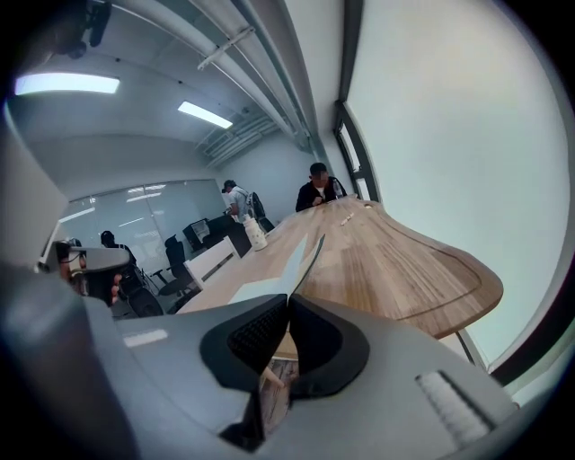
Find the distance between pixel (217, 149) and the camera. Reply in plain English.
The camera sees pixel (217, 149) at a depth of 3.07 m.

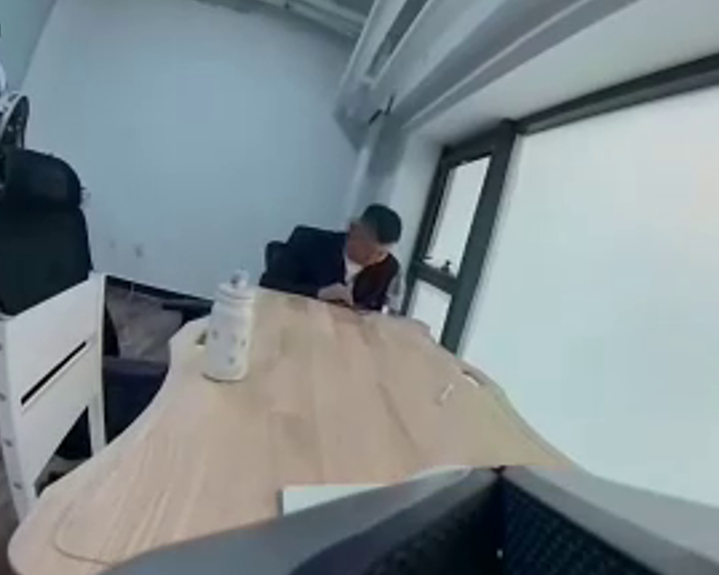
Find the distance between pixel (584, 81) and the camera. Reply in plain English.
The camera sees pixel (584, 81) at a depth of 1.12 m.

